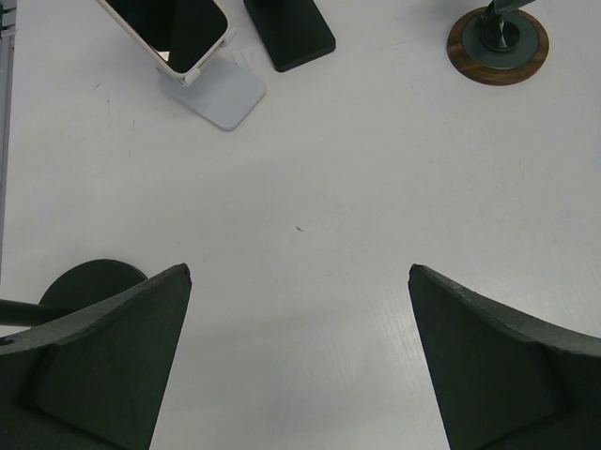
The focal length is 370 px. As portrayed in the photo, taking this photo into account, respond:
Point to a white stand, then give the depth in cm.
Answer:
[223, 94], 38.0 cm

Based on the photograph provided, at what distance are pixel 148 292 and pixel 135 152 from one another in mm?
311

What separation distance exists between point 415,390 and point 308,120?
0.259m

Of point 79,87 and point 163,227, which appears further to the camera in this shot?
point 79,87

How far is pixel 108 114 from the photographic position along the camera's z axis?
39.7cm

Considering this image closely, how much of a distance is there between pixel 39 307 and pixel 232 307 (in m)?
0.140

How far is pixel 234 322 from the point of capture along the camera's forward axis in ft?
1.024

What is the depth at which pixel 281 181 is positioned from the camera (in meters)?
0.347

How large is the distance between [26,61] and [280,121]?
0.330m

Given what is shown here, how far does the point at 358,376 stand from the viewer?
0.945 feet

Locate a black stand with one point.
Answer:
[291, 33]

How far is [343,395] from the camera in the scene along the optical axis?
28.5cm

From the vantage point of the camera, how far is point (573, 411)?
0.198ft

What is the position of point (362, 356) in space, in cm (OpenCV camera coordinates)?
(4.8, 10.0, 29.2)

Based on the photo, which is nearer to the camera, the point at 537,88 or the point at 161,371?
the point at 161,371

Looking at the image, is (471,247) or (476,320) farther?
(471,247)

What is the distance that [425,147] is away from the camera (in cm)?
34.0

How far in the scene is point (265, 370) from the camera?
29.8 centimetres

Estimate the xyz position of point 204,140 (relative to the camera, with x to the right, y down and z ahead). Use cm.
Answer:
(-9.9, -9.2, 37.2)
